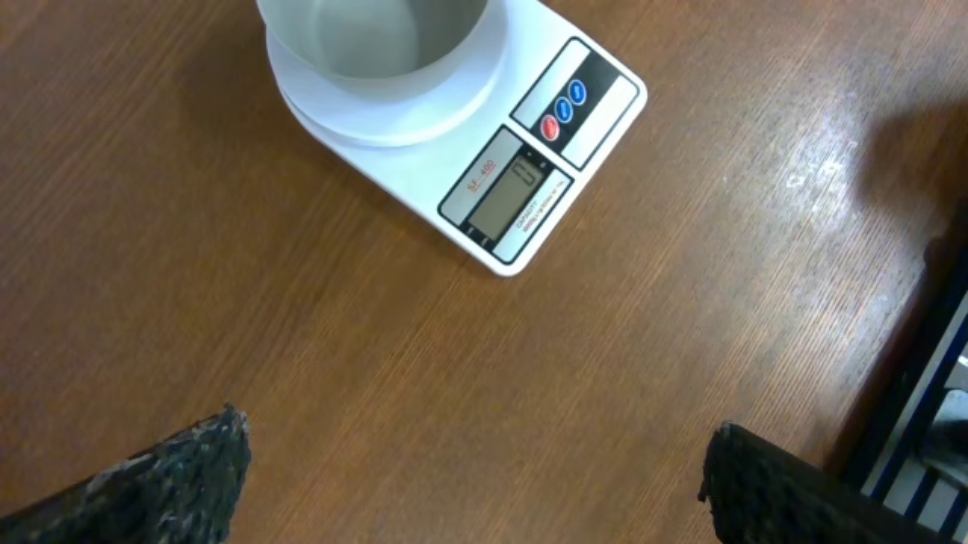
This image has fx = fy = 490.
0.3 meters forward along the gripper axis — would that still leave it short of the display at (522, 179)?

No.

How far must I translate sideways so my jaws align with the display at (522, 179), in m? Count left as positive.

-0.023

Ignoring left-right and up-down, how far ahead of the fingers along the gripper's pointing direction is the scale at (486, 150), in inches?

9.0

